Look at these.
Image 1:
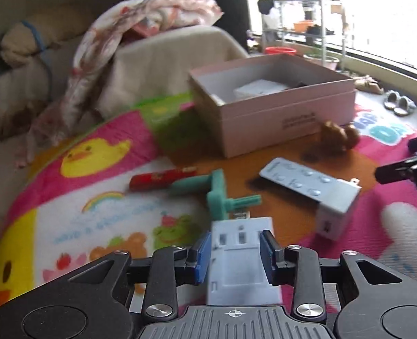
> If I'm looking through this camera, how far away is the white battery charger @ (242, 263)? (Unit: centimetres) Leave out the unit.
16.9
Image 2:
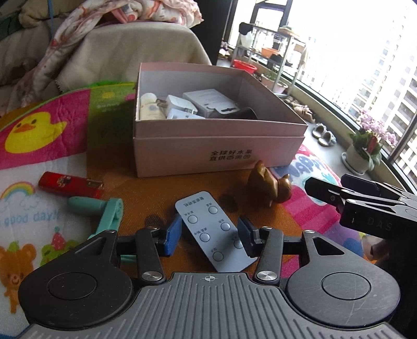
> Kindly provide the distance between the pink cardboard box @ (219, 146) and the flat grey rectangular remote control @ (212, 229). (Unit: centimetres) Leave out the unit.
8.7
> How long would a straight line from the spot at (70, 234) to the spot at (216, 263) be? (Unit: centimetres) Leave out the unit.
12.9
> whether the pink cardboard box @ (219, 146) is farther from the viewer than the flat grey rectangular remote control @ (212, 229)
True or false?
True
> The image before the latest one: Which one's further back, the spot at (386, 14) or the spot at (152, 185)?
spot at (386, 14)
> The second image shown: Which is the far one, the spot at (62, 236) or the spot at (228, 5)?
spot at (228, 5)
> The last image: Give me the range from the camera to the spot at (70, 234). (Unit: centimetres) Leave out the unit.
13.5
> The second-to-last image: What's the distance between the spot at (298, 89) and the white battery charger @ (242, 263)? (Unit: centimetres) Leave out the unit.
21.2
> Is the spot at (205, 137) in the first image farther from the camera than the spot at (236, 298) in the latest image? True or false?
True
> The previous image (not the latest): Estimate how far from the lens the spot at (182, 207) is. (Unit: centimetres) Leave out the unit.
25.4
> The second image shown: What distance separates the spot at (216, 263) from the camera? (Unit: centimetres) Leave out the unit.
12.9
